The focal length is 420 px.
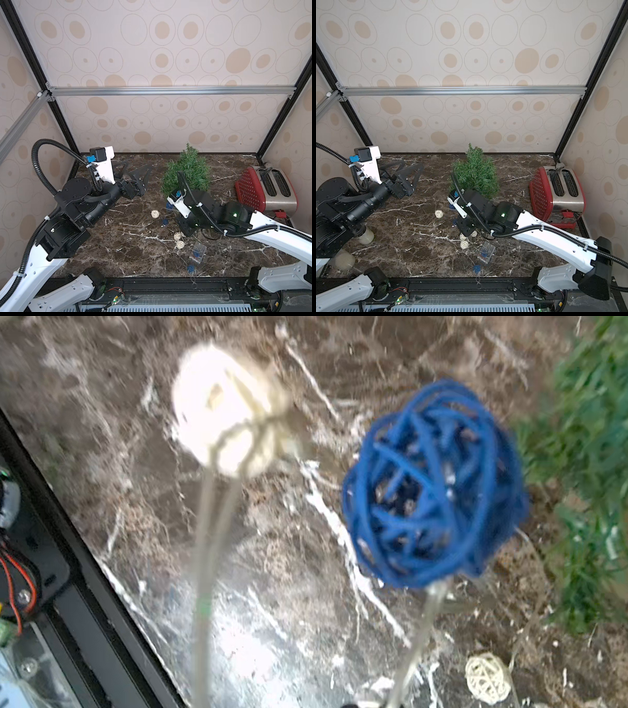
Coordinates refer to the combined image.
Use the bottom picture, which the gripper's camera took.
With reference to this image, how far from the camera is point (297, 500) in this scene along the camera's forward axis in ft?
1.121

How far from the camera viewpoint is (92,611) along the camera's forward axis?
1.198 feet

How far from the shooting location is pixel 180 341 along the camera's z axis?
1.294 feet

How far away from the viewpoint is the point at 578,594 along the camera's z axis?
171 mm

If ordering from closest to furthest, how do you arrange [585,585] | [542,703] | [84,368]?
[585,585] < [542,703] < [84,368]

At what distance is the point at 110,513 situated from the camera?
14.84 inches

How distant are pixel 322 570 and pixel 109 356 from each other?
27.2cm

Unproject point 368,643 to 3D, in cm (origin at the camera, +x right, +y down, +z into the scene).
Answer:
(4.1, 8.9, 31.0)

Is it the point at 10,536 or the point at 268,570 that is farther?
the point at 10,536

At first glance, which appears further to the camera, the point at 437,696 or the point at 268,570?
the point at 268,570

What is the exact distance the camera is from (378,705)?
0.300 metres

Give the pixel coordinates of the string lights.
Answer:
(431,487)

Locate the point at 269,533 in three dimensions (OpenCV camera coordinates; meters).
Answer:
(-0.032, 0.015, 0.342)

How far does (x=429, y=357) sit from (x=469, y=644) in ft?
0.703

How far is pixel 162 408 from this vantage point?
0.385m

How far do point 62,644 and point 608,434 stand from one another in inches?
15.36

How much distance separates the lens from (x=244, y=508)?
351 millimetres

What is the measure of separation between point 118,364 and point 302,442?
0.189m
